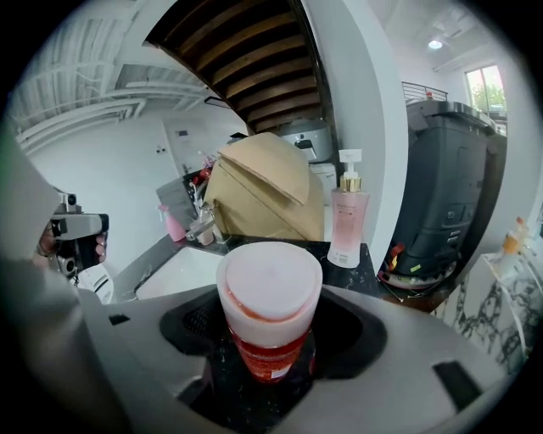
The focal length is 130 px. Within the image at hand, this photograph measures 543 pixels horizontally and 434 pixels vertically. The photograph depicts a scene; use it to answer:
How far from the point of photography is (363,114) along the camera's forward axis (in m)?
0.453

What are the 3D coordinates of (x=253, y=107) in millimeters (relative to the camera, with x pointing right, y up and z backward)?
(-304, 1707, -1581)

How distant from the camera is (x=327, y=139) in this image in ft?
3.510

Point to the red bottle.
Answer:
(270,283)

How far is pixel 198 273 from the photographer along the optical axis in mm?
379

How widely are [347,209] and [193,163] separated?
2.916 meters

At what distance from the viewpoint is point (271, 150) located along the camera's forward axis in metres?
0.422

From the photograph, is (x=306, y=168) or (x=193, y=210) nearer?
(x=306, y=168)

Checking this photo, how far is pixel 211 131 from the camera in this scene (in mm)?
2520

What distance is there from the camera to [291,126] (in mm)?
1084

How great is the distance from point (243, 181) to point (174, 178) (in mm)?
2419

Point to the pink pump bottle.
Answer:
(344, 212)

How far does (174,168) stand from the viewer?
1.906 meters

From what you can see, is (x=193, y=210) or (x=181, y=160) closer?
(x=193, y=210)

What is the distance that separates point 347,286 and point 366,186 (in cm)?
60.4

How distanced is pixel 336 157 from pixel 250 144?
125.5 cm

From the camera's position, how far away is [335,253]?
0.909ft

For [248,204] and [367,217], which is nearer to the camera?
[248,204]

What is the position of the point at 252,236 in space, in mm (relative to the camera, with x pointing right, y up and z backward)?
(-80, -69, -485)
